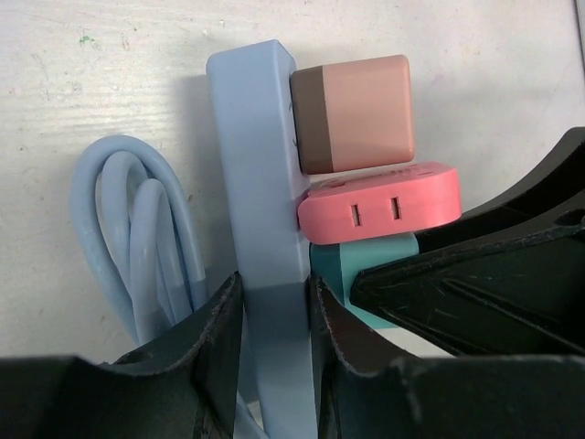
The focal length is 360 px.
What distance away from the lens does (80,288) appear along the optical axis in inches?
5.47

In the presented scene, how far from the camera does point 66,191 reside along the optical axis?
0.435ft

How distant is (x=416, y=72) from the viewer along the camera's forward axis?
0.216m

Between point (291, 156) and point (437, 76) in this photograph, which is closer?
point (291, 156)

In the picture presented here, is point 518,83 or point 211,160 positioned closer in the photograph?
point 211,160

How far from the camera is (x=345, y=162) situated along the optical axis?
5.52 inches

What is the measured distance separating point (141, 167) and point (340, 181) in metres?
0.081

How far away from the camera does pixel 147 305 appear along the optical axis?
12.1cm

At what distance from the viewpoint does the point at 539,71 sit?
11.19 inches

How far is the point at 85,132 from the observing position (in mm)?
133

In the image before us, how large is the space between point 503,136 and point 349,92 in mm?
192

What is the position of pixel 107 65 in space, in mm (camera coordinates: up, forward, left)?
(60, 134, 73)

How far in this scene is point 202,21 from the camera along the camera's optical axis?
15.0 cm

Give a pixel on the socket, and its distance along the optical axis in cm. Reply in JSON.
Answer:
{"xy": [260, 165], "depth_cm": 13.4}

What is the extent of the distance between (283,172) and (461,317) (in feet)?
0.289

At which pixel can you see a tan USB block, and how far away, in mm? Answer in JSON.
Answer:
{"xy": [361, 110], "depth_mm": 135}

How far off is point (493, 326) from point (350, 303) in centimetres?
5.5

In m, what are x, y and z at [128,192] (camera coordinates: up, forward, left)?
(0.012, 0.145, 0.070)

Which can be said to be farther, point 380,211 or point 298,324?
point 298,324

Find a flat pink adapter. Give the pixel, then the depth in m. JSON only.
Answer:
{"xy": [379, 207], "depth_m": 0.122}
